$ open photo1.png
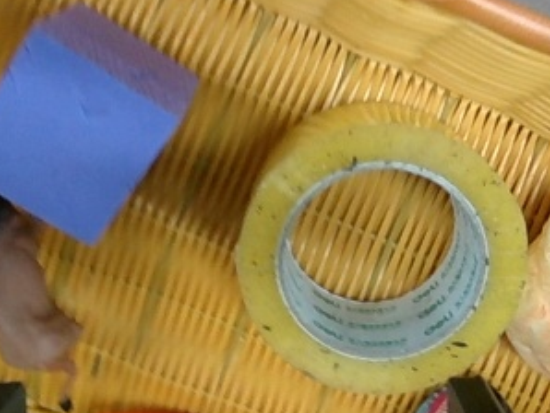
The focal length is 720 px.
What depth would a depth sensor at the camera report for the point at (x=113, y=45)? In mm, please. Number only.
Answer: 268
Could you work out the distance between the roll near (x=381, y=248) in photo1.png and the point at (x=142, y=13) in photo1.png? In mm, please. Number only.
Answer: 149
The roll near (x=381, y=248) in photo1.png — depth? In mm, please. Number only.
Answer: 331
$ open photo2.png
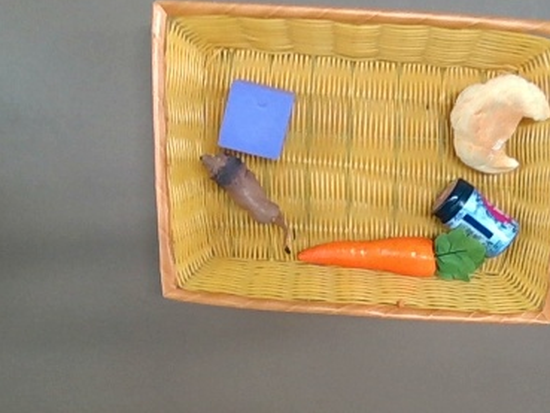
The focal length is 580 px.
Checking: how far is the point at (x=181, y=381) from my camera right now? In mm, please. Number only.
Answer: 655
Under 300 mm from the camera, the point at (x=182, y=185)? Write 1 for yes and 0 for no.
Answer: 0
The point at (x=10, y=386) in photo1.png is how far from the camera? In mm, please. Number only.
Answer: 149
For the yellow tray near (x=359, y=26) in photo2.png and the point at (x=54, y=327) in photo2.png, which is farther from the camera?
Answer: point at (x=54, y=327) in photo2.png
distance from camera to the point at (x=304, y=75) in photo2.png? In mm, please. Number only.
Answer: 598
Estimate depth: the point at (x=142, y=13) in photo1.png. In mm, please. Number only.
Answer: 296
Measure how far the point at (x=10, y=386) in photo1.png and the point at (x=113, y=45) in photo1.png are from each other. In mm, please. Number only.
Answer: 154
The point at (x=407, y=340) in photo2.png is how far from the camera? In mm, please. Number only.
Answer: 618
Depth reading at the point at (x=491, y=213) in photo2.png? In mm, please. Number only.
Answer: 553
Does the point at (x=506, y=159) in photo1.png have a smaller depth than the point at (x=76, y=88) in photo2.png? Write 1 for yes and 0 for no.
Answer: 1
